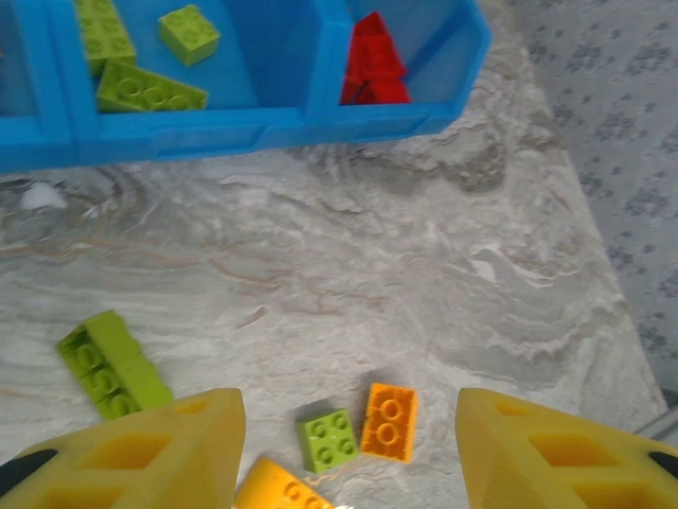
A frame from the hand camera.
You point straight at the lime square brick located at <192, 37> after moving 11.7 cm to the left and 8.5 cm up.
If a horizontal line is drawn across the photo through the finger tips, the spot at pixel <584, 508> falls below it.
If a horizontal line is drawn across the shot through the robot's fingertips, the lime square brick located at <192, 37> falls above it.
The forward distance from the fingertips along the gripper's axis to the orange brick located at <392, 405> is 15.1 cm.
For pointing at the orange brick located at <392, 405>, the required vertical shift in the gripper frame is down.
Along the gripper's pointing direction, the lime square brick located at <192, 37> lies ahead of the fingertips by 27.4 cm.
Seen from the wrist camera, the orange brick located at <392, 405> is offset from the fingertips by 3.1 cm to the right.
